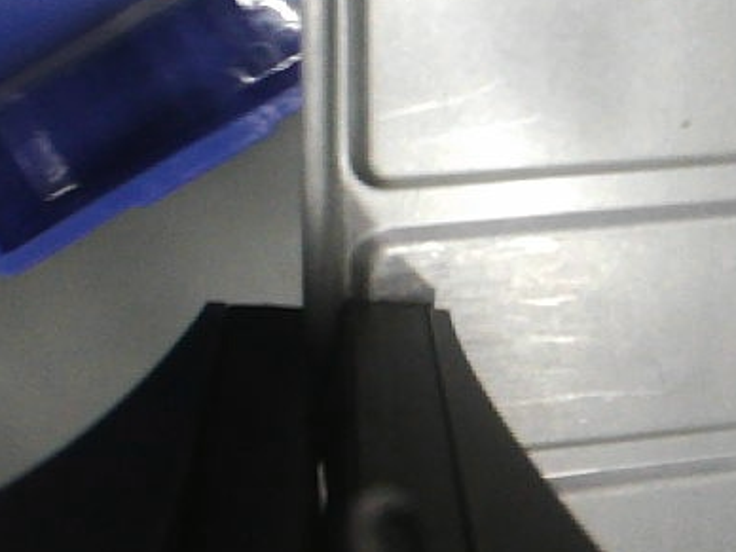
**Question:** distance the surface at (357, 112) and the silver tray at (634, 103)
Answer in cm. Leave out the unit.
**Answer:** 4.2

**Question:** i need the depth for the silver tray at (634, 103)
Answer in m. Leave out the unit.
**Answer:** 0.132

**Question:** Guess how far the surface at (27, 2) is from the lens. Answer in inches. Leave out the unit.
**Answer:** 3.9

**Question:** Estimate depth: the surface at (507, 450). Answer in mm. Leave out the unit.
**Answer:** 87

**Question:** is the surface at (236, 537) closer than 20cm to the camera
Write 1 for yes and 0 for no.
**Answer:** 1

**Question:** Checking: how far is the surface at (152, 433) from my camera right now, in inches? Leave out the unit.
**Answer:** 3.3

